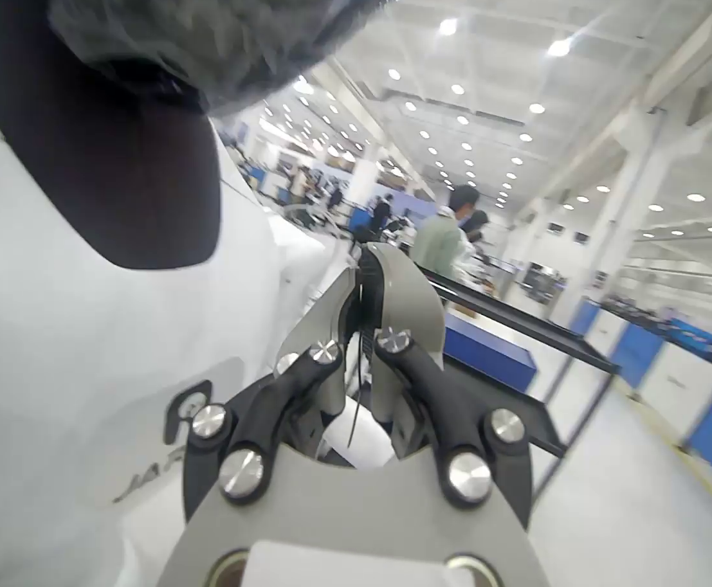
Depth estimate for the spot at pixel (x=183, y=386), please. 0.16 m
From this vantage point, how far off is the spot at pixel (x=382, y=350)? 0.09 m
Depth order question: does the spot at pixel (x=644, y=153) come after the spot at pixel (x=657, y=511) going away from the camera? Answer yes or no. yes
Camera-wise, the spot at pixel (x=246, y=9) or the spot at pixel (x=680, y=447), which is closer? the spot at pixel (x=246, y=9)
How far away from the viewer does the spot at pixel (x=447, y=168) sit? 5.98 m
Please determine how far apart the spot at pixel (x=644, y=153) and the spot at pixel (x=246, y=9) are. 5.32 m
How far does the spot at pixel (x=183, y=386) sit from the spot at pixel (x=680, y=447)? 5.17 m
